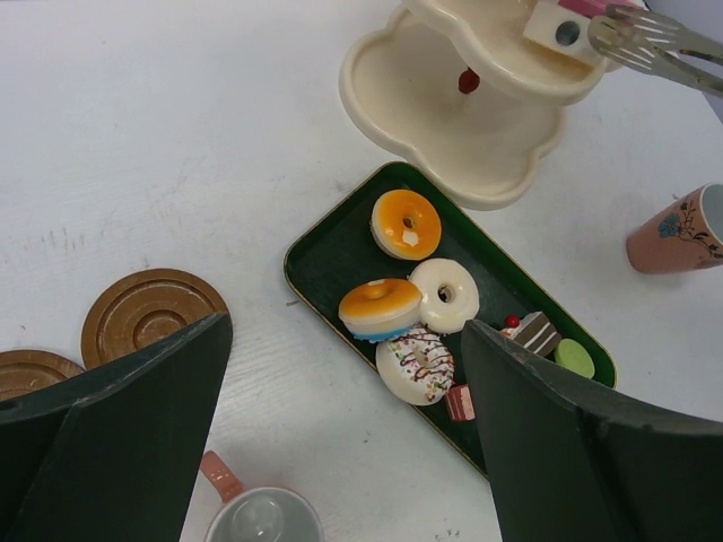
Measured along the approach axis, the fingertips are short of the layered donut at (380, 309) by 11.6 centimeters.
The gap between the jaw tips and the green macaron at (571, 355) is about 35.8 centimeters.
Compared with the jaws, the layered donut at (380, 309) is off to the right.
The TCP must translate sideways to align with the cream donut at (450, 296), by 8.5 centimeters to the right.
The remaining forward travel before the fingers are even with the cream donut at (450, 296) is 16.1 centimeters.
